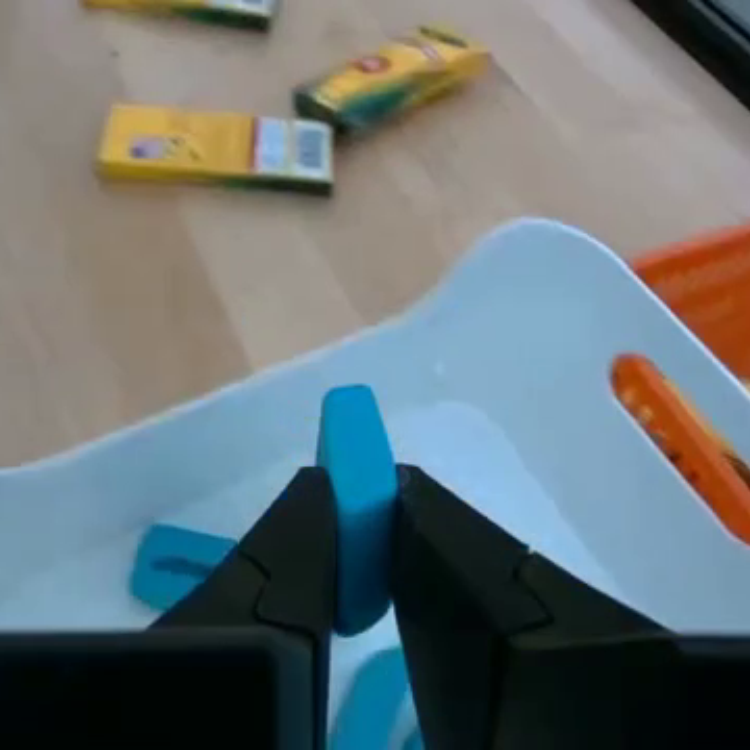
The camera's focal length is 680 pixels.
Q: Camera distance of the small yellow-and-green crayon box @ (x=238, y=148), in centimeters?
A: 28.1
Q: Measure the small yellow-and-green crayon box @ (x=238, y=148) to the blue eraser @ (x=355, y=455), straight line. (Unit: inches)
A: 8.1
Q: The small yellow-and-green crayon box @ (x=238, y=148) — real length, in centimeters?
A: 9.4
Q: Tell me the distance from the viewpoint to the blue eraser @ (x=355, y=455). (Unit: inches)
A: 4.2
